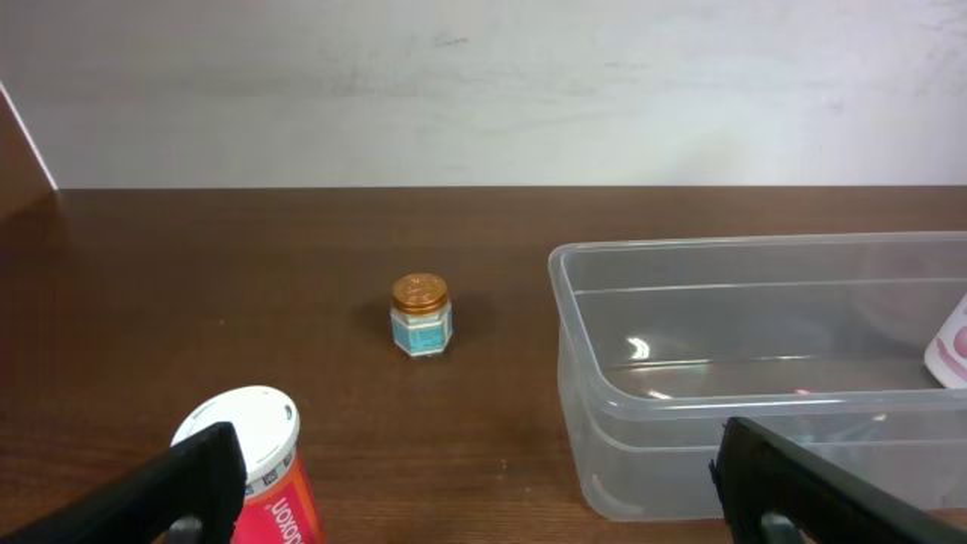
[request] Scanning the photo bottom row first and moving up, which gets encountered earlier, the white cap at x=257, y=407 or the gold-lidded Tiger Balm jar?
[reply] the white cap
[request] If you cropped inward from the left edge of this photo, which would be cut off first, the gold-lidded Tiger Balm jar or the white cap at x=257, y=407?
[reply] the white cap
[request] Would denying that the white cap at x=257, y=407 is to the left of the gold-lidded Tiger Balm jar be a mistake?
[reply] yes
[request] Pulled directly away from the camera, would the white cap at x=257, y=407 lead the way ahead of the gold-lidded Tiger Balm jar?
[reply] no
